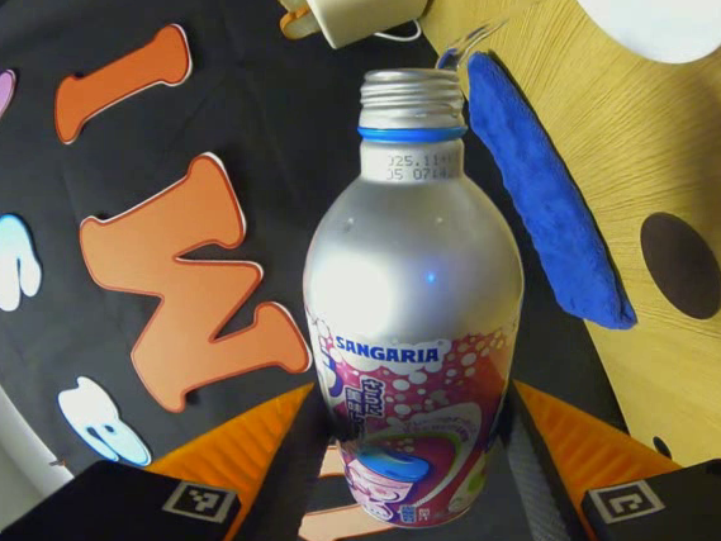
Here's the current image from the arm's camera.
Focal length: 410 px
<question>i need the depth for pixel (160,285)
Report lengths in cm.</question>
<answer>62.2 cm</answer>
<question>When you look at this picture and think about how far things are from the camera, which would you say is nearer, pixel (565,127) or pixel (216,503)?</question>
<answer>pixel (216,503)</answer>
<question>Relative to the camera, is pixel (218,175) nearer than pixel (482,77)? Reply YES or NO.</question>
<answer>NO</answer>
<question>Work out how far pixel (283,8) is from the camera's viewpoint. Report lengths in cm.</question>
<answer>46.9 cm</answer>
<question>I'd like the distance from the camera to pixel (191,122). Report lengths in cm.</question>
<answer>58.0 cm</answer>
